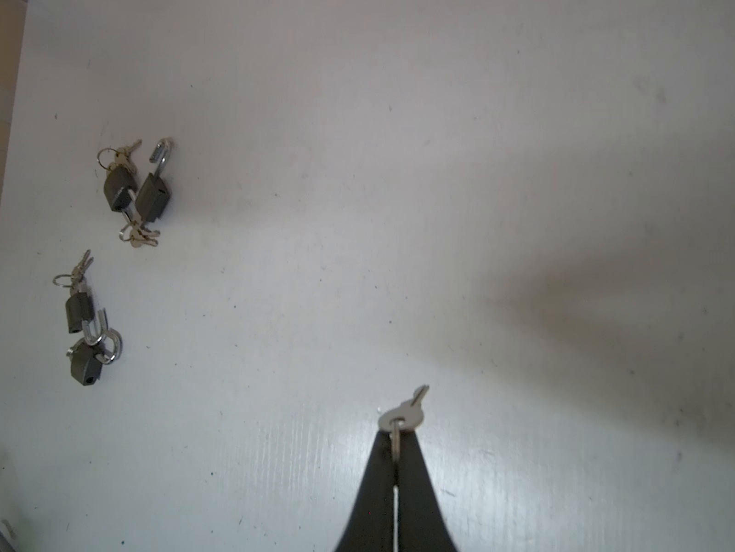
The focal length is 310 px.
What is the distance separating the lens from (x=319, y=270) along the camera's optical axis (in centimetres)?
20.2

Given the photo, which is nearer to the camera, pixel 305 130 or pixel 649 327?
pixel 649 327

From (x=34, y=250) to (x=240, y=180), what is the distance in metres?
0.38

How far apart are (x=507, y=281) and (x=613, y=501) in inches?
3.65

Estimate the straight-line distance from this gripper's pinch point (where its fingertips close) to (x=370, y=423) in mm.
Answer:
86

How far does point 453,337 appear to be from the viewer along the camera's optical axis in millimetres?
155

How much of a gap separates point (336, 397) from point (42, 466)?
16.03 inches

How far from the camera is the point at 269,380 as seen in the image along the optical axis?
0.716 ft

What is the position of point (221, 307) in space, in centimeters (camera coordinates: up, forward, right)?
(-2.3, 24.7, -10.9)

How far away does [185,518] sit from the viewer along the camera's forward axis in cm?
25.3

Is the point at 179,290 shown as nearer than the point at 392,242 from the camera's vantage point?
No

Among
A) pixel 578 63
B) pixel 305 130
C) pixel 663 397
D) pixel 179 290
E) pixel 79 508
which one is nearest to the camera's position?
pixel 663 397

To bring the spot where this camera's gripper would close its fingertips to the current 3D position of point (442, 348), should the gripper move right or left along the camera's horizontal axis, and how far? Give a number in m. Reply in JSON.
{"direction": "right", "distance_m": 0.031}

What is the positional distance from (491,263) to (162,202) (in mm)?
281

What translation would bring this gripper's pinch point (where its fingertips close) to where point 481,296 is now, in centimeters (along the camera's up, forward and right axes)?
(3.9, 5.4, 4.9)

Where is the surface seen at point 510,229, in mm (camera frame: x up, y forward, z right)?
(21, 144, 70)

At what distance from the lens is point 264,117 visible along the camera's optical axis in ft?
0.78

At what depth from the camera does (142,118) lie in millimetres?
327

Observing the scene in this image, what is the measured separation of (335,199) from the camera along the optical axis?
199 mm

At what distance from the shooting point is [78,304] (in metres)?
0.34

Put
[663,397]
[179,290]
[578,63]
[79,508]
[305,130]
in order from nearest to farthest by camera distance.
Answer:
[663,397]
[578,63]
[305,130]
[179,290]
[79,508]

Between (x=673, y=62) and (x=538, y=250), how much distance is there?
0.09 meters

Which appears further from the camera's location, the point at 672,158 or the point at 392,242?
the point at 392,242

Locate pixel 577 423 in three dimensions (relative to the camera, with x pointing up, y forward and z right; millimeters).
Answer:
(-60, 126, 90)

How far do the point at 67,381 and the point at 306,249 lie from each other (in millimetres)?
342

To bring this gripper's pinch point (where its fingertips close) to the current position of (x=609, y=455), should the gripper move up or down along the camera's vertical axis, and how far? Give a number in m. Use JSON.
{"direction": "down", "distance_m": 0.021}

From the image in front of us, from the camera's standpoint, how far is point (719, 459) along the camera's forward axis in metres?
0.10
